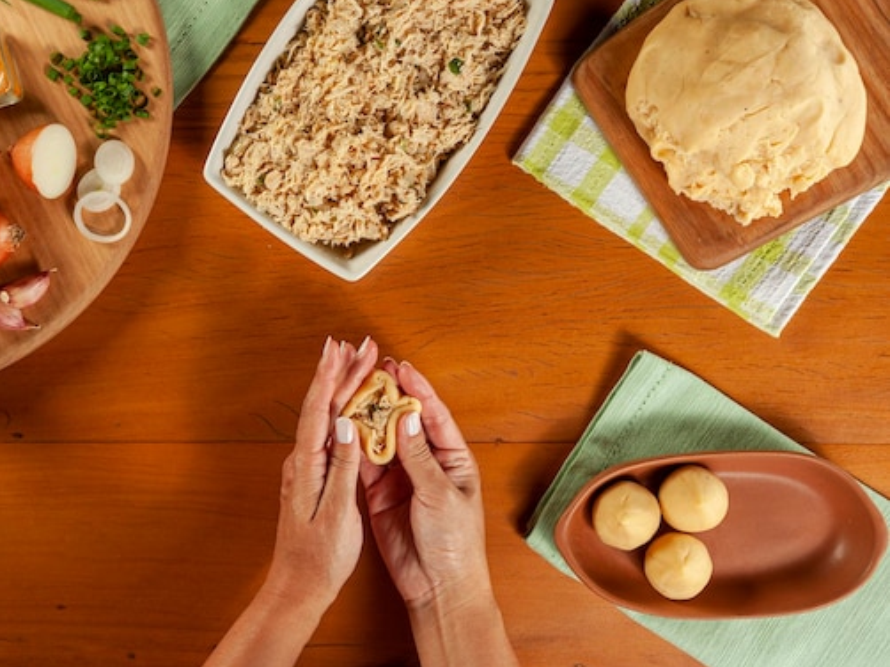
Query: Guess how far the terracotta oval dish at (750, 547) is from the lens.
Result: 87.0 cm
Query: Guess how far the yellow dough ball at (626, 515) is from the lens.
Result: 83.4 cm
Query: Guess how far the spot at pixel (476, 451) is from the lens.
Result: 88.5 cm
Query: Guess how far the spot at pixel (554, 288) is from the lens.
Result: 87.3 cm
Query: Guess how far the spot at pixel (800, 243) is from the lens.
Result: 84.4 cm
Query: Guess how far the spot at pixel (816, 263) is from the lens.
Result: 84.5 cm
